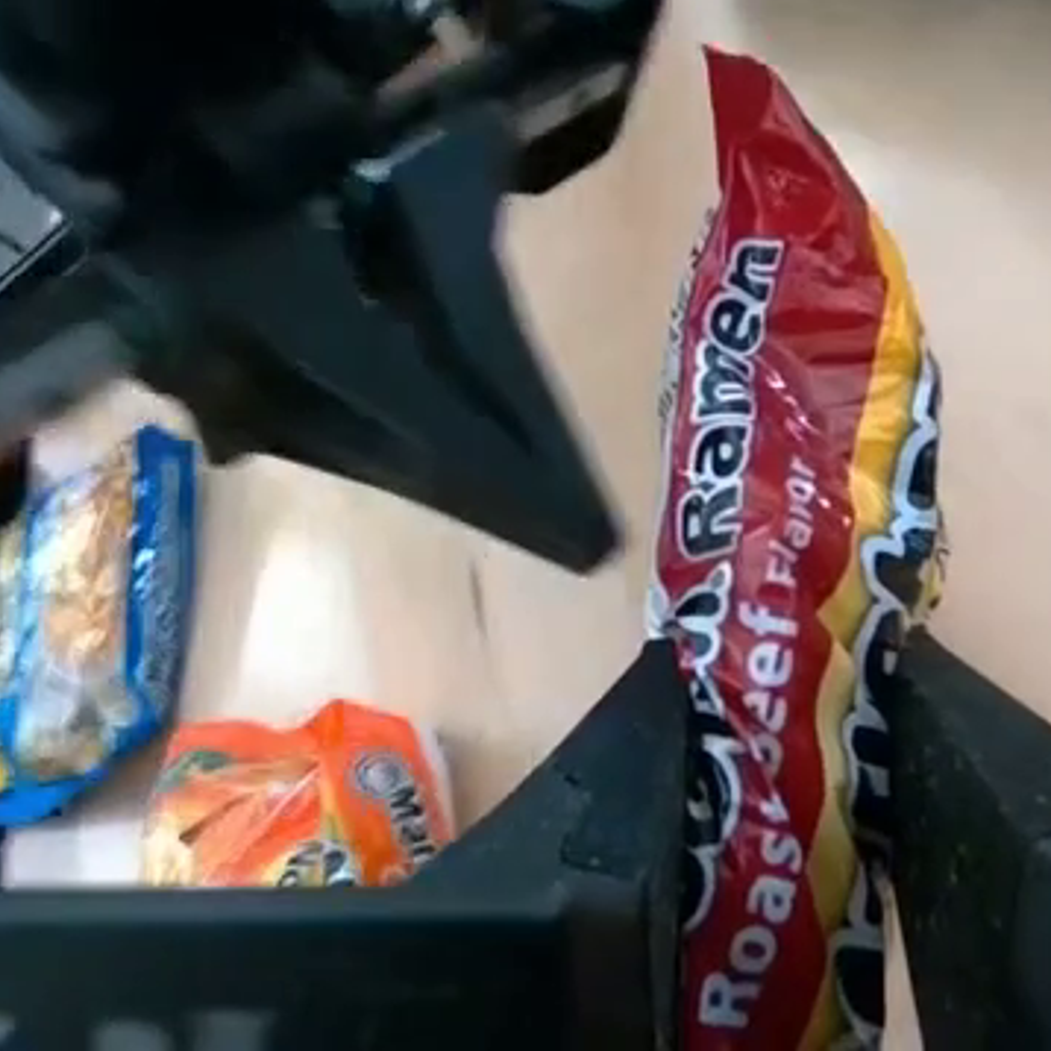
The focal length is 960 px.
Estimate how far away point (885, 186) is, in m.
0.283
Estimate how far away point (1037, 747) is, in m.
0.075
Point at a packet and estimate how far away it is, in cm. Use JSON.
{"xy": [799, 553], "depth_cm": 9.2}
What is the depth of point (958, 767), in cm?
7.3
